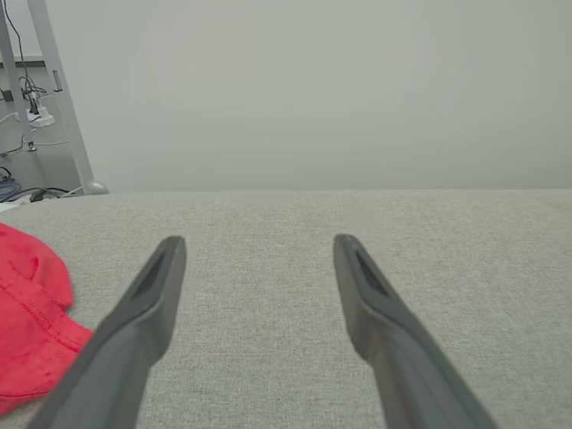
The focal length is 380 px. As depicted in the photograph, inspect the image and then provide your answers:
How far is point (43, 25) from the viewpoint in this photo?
21.46 inches

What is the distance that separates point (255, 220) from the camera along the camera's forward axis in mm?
396

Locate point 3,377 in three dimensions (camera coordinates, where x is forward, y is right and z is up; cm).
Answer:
(21.9, -18.3, -10.7)

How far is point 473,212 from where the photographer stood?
0.427m

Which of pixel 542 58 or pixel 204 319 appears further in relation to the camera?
pixel 542 58

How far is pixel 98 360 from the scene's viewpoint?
6.4 cm

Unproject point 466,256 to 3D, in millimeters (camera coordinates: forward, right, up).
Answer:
(352, 160, -37)

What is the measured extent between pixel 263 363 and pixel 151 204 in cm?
25.8

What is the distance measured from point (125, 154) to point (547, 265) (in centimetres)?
63.9

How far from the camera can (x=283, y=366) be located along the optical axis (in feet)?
0.816

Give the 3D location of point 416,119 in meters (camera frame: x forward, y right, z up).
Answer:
(0.649, 0.213, 0.157)

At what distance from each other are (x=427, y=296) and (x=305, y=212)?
0.156 m

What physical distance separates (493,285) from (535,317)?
0.037m

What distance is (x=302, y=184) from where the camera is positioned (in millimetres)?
709

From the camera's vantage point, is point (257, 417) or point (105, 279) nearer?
point (257, 417)

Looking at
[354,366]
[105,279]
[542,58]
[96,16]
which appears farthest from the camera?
[542,58]

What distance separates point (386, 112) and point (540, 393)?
0.486 m

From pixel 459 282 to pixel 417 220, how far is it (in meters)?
0.097

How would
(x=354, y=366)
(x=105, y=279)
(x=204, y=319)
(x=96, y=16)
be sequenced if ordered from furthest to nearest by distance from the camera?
1. (x=96, y=16)
2. (x=105, y=279)
3. (x=204, y=319)
4. (x=354, y=366)

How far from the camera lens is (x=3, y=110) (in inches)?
72.69

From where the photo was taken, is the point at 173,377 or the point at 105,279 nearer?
the point at 173,377

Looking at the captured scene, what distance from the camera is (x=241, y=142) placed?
664mm

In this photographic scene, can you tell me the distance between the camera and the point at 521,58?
0.600m
